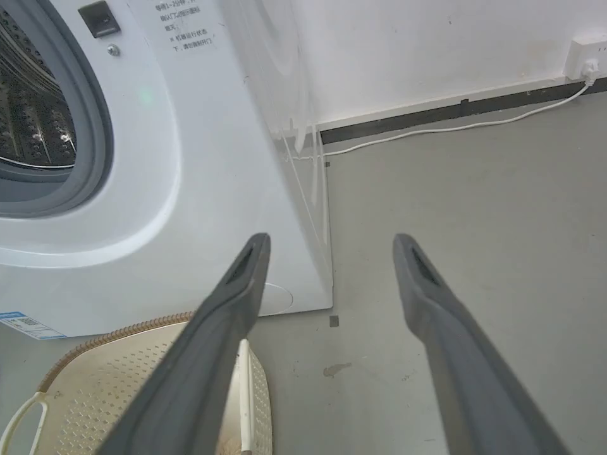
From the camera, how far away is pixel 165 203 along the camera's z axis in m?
0.362

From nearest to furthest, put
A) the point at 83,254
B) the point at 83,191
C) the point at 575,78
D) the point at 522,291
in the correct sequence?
the point at 83,191, the point at 83,254, the point at 522,291, the point at 575,78

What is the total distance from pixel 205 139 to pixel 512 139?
2.461ft

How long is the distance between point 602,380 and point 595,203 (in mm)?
346

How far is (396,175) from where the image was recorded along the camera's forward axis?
2.424 feet

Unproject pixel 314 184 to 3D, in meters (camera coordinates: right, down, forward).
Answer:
(0.018, -0.075, 0.535)

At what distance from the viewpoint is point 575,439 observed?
349mm

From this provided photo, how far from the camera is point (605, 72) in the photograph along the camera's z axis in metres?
0.706

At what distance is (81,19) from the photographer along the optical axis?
23.2 centimetres

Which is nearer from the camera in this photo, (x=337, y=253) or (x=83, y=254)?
(x=83, y=254)

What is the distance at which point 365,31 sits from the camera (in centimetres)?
68.0

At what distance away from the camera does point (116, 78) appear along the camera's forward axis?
26.4 centimetres

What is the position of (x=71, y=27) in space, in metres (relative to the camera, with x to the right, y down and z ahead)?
(-0.178, -0.154, 0.236)

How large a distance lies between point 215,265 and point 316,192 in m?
0.209

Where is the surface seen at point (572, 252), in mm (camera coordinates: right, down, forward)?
(470, 44, 504)

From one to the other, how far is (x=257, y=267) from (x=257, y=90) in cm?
21.1

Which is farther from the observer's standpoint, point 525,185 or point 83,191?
point 525,185

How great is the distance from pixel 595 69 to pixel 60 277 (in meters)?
1.167

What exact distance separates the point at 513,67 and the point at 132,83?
0.847 metres

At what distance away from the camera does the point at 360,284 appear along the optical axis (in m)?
0.575

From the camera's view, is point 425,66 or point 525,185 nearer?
point 525,185

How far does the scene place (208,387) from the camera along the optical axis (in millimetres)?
63

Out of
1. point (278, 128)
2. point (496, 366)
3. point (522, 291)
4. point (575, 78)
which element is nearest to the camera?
point (496, 366)
